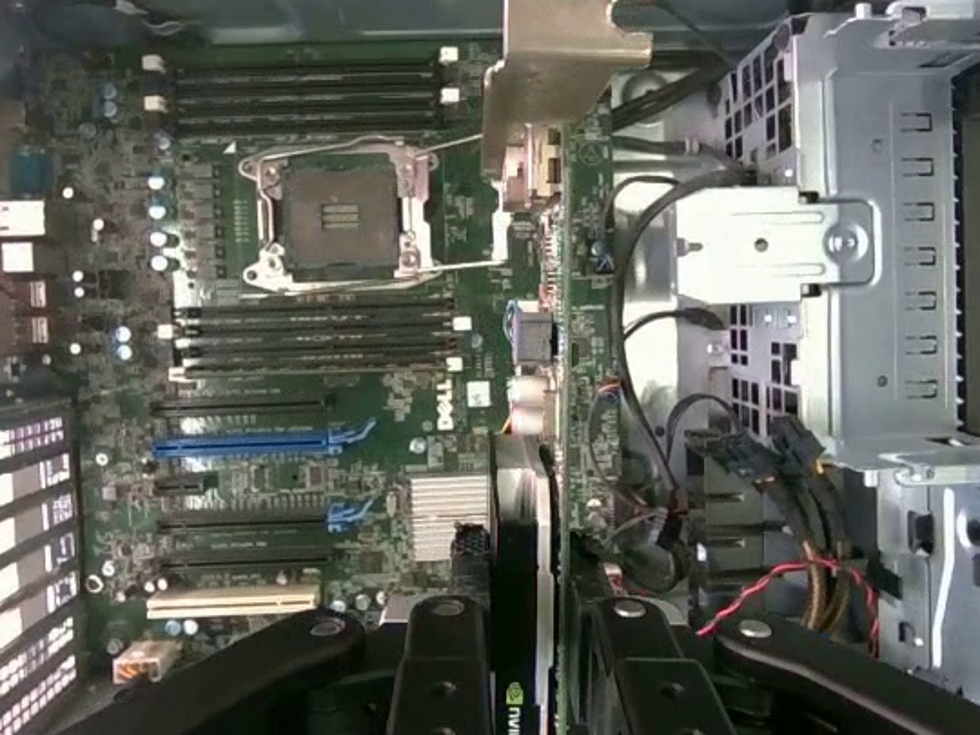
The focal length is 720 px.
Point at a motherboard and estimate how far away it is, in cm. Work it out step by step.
Location: (271, 274)
Edges: (22, 361), (604, 334)
Size in pixels = √((604 − 22)² + (361 − 334)²) = 583 px
Physical size ≈ 29.6 cm
Depth = focal length × physical size / size in pixels = 720 × 29.6 / 583 = 36.6 cm
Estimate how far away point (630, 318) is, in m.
0.388
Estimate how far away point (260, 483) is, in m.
0.374
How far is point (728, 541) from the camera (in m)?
0.312
